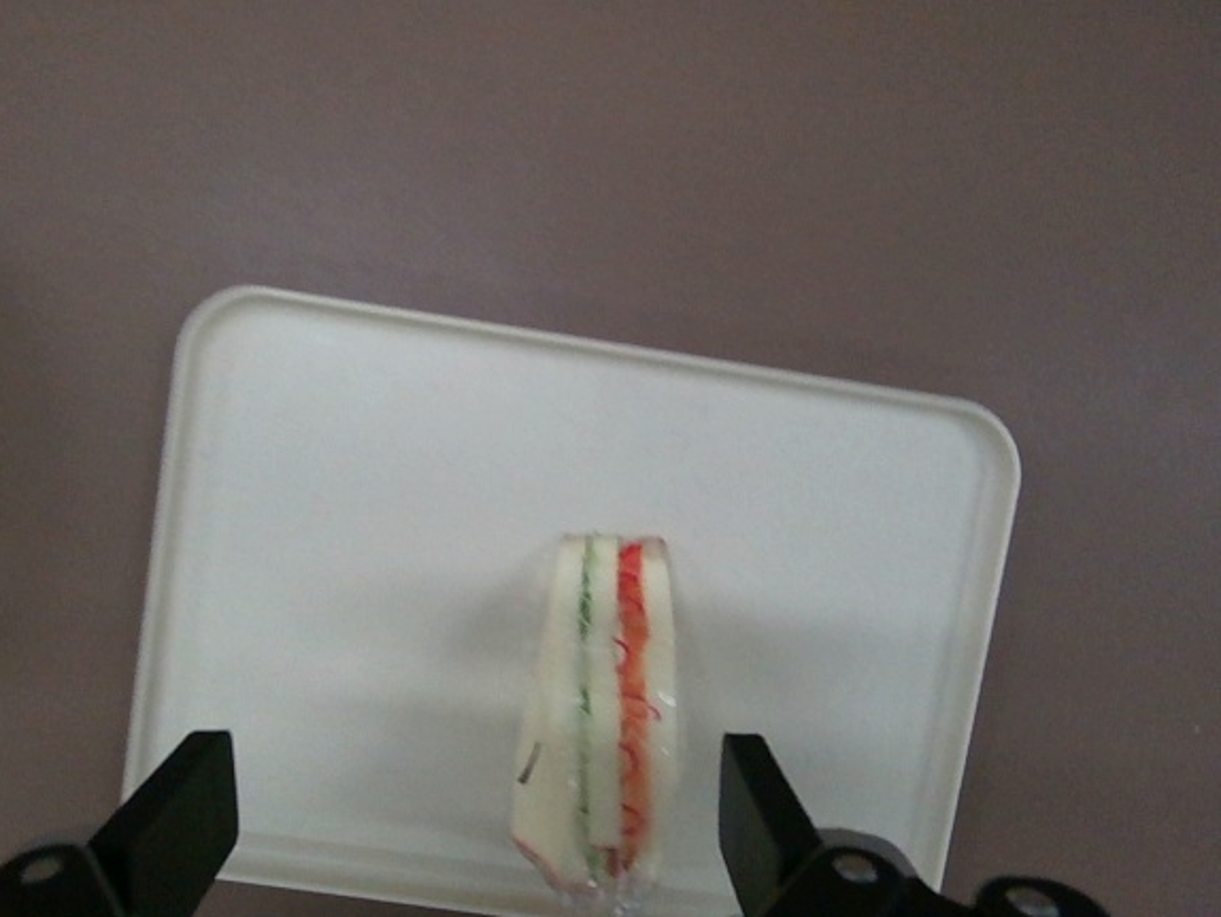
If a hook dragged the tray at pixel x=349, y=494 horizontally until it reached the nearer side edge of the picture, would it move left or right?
left

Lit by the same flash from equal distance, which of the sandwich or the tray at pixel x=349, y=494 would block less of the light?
the sandwich

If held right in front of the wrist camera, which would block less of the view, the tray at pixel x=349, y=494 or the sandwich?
the sandwich

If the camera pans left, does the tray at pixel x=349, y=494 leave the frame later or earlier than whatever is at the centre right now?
later

